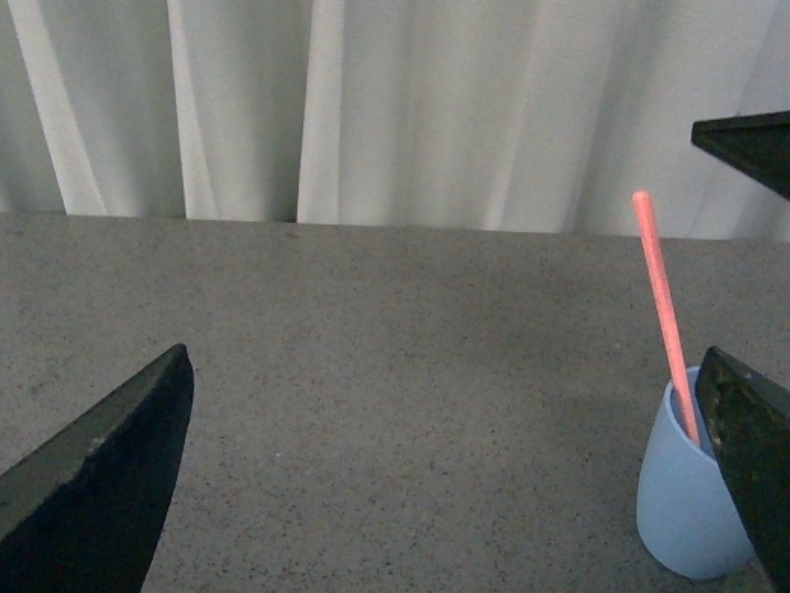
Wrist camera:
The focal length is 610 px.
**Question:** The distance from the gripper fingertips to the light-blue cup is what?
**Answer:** approx. 30.3 cm

